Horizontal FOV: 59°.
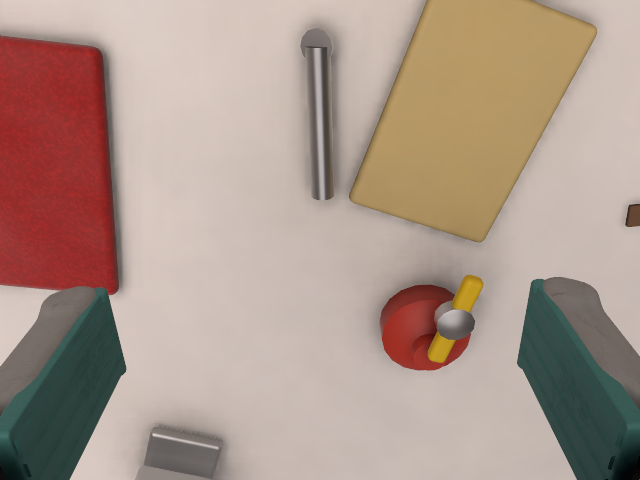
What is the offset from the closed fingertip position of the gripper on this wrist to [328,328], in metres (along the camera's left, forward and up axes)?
(-0.005, 0.212, -0.035)

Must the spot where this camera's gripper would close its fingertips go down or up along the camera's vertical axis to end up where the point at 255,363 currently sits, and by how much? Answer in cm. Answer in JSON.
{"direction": "down", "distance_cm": 5.9}

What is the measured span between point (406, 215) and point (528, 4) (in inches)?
4.51

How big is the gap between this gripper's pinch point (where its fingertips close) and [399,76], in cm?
16.9

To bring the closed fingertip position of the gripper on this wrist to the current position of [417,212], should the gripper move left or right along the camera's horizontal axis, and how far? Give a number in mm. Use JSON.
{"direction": "right", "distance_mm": 52}

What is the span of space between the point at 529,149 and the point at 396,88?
7.5 centimetres

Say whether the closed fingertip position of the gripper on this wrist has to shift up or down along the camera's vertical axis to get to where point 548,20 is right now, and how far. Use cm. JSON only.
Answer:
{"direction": "up", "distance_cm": 11.9}

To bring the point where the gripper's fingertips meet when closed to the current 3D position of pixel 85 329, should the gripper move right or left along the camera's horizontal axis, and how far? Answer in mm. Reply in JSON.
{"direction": "left", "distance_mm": 49}

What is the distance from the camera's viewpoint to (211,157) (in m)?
0.295

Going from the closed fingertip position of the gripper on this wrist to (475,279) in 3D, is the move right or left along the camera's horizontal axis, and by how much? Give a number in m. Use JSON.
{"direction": "right", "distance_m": 0.078}

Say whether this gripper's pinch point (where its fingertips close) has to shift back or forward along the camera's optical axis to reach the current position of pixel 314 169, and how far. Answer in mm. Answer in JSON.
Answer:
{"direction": "forward", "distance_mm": 151}

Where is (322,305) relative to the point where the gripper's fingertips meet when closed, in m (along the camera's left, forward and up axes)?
(-0.002, 0.204, -0.019)

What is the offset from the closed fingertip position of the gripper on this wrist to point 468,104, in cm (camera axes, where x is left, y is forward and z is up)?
(-7.2, 13.8, 8.6)

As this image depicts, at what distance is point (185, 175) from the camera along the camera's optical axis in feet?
0.983

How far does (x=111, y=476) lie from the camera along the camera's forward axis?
41.2cm

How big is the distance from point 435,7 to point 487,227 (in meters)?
0.117

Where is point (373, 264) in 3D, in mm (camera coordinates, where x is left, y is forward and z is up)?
(-31, 325, -14)

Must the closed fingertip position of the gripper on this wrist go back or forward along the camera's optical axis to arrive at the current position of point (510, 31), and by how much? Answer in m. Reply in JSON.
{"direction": "forward", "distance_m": 0.122}

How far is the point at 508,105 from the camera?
0.273 m

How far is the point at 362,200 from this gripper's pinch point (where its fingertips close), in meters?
0.169
